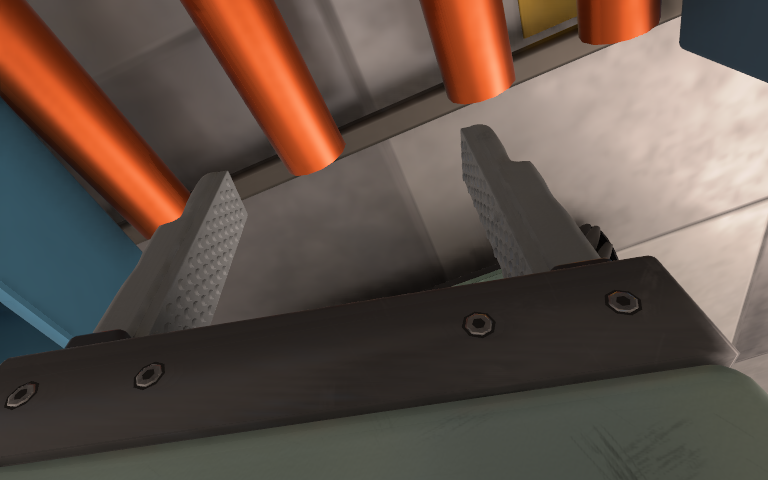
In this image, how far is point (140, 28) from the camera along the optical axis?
1.242ft

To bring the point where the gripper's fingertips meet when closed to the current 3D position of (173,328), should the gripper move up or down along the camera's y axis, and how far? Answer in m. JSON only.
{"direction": "down", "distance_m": 0.045}

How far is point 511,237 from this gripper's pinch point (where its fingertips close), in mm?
73

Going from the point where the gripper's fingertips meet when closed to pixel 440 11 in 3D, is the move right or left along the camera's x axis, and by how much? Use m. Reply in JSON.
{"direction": "right", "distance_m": 0.054}

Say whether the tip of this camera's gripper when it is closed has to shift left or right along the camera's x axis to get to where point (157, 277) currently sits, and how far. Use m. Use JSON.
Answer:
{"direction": "left", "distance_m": 0.043}

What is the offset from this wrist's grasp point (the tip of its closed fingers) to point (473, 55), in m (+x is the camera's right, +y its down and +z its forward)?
(0.082, -0.118, 0.168)

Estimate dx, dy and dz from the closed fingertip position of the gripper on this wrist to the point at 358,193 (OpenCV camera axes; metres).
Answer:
(-0.019, -0.034, 0.369)

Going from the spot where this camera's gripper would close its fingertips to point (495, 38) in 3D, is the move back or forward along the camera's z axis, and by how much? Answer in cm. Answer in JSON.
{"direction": "forward", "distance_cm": 16.4}

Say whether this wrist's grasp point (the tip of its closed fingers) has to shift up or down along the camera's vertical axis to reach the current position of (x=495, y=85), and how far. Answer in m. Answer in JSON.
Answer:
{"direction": "up", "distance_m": 0.101}

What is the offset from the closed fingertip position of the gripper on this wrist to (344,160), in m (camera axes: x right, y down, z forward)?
(-0.034, -0.070, 0.338)

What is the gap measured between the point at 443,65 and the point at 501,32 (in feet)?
0.161

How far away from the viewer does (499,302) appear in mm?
63

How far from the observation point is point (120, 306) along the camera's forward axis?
0.317 feet

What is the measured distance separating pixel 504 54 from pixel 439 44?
0.052m

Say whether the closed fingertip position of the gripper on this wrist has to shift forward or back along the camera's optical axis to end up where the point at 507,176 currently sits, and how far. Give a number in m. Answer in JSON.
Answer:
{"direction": "back", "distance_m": 0.039}

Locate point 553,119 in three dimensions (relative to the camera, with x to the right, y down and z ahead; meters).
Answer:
(0.200, -0.142, 0.488)

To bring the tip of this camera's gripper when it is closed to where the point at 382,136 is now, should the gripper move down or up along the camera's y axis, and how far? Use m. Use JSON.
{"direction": "up", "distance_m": 0.082}

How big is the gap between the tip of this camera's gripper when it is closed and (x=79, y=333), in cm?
26.7

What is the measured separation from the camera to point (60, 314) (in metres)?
0.285

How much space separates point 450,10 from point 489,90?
6.9cm
